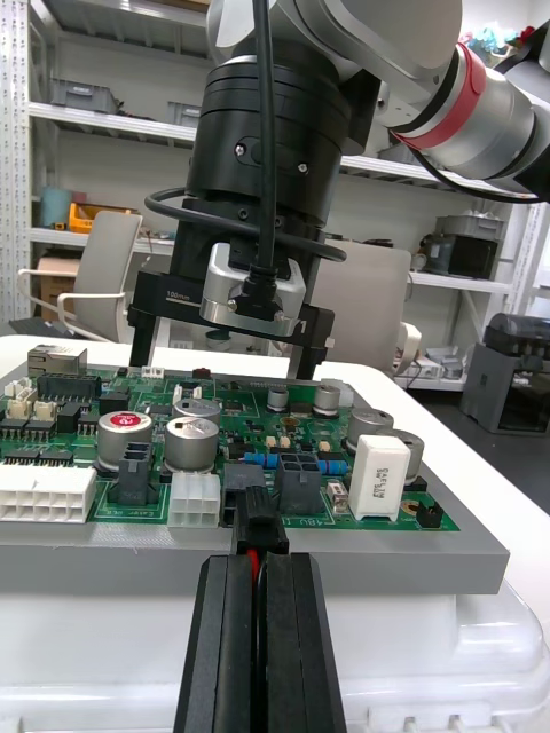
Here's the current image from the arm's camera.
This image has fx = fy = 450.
> how far the white connector seen at (194,498) from the point at (99,63)
Report lengths in m.
2.90
> how far the point at (439,617) from the point at (47,157)
Report lengths in m.
2.84
> how far the point at (471,109) from the point at (75,133)
Report lengths in m.
2.69
> how far the point at (80,190) from the point at (158,48)
Report lengths in m.
0.86
> Which lies at a shorter distance from the camera: the point at (80,190) or the white connector seen at (194,498)?
white connector seen at (194,498)
> The point at (75,133) closer than 5.3 m to the lens? Reply YES or NO.
YES
> what is the distance from camera to the point at (158,48) minus the distance to the point at (439,617)
Report lengths in m.
2.24
